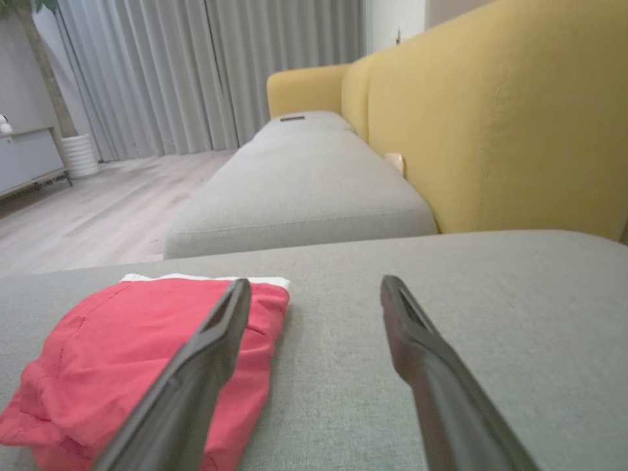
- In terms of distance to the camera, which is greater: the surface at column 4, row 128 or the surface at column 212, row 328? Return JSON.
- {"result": "surface at column 4, row 128"}
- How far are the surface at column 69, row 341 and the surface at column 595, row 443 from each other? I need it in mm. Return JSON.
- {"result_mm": 324}
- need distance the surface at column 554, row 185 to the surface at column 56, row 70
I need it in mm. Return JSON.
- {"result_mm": 4169}
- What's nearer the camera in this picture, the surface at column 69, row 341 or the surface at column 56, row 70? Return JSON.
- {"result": "surface at column 69, row 341"}
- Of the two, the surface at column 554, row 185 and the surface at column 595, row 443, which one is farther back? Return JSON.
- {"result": "surface at column 554, row 185"}
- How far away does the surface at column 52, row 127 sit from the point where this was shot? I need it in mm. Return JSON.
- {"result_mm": 2587}
